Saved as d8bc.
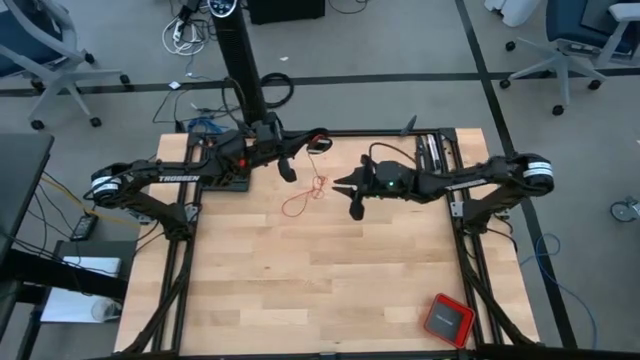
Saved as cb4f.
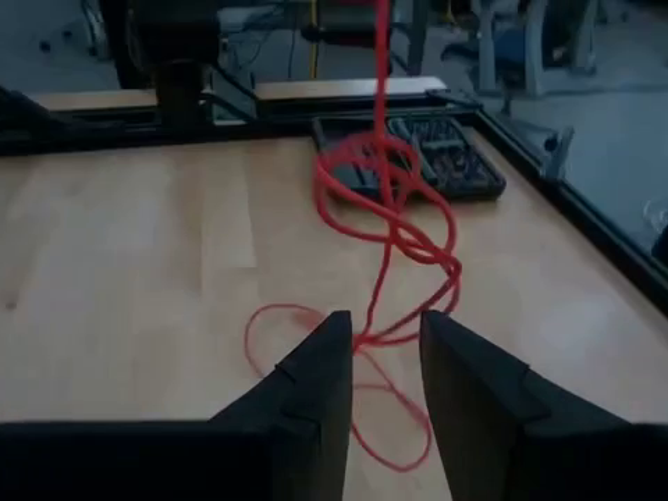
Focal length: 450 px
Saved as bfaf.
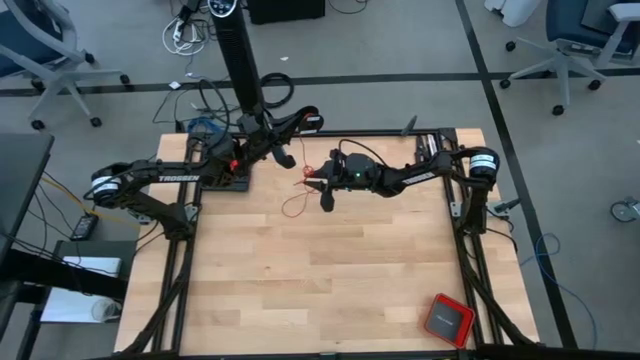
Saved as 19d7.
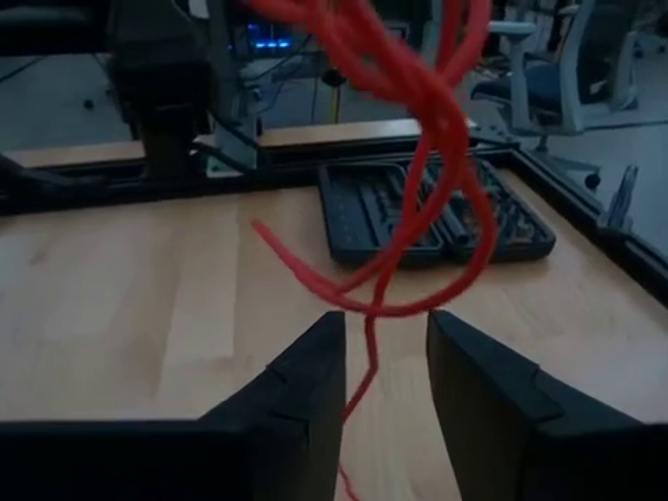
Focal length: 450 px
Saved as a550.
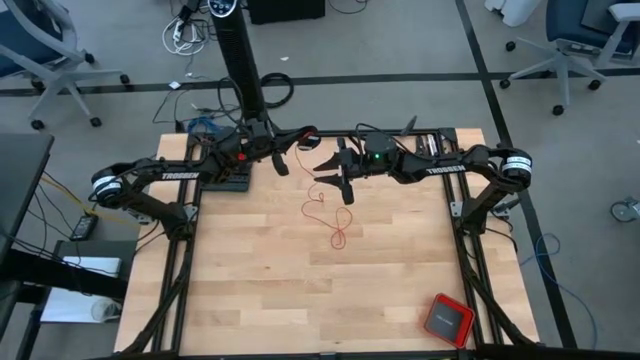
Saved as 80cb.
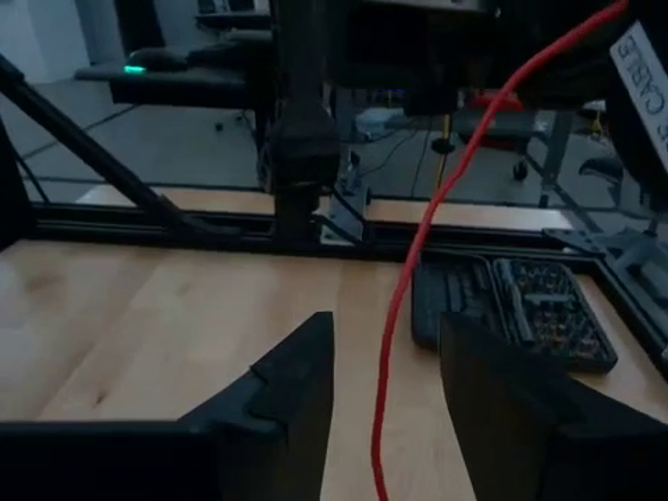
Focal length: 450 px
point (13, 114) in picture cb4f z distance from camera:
47.2 cm.
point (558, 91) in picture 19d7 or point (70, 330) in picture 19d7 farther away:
Point (558, 91) in picture 19d7.
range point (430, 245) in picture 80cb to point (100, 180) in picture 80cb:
265.4 cm.
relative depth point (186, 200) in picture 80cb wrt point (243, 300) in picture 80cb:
19.2 cm.
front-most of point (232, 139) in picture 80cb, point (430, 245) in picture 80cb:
Point (430, 245) in picture 80cb.
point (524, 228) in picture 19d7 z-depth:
36.4 cm.
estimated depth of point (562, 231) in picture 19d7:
39.5 cm.
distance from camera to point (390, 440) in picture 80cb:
33.4 cm.
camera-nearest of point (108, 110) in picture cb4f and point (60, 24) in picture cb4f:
Point (108, 110) in picture cb4f.
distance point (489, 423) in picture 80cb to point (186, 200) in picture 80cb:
65.2 cm.
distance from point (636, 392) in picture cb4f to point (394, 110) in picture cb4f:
42.3 cm.
